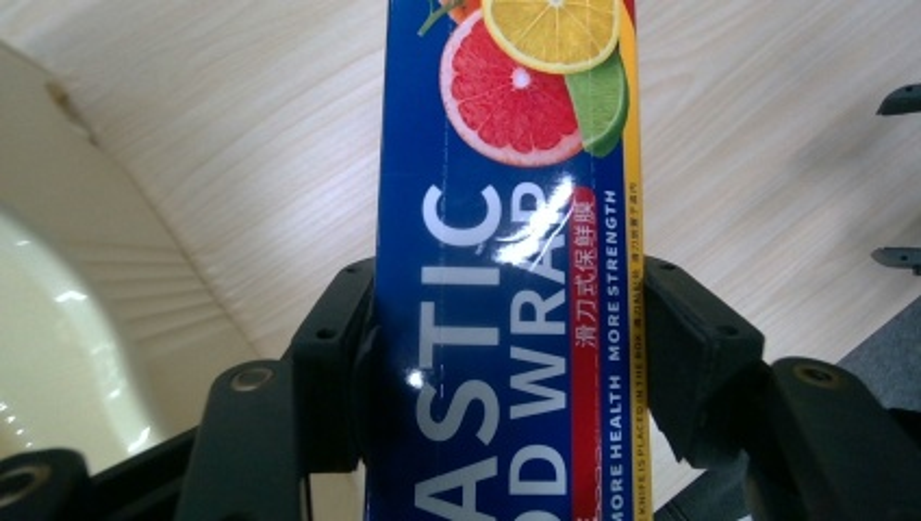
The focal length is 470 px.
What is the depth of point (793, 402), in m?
0.06
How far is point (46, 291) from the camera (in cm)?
14.8
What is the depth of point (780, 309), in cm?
34.4
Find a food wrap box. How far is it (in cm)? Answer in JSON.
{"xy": [509, 428], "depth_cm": 8.5}
